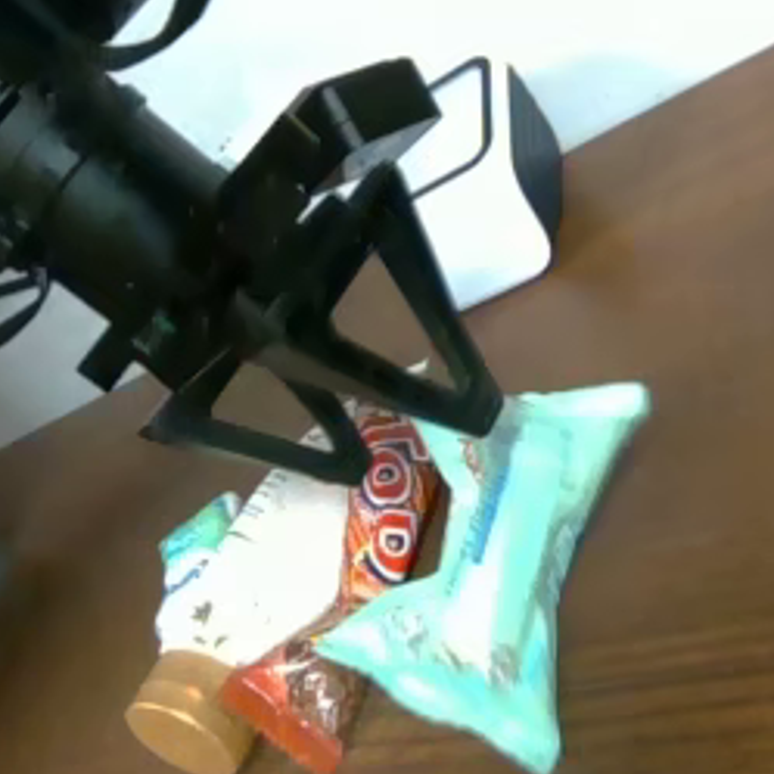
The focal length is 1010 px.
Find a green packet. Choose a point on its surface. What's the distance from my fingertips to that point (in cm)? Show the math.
Where the fingertips would meet: at (424, 747), depth: about 9.5 cm
Green packet: at (452, 641), depth: about 30.6 cm
Ahead = object depth - fingertip depth = 30.6 - 9.5 = 21.1 cm
Right of the fingertips: about 0.8 cm
Down from the fingertips: about 4.6 cm
Straight-line distance = sqrt(ahead^2 + right^2 + down^2) = sqrt(21.1^2 + 0.8^2 + 4.6^2) = 21.6 cm
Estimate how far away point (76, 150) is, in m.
0.27
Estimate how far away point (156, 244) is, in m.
0.27
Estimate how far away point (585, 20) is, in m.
0.59
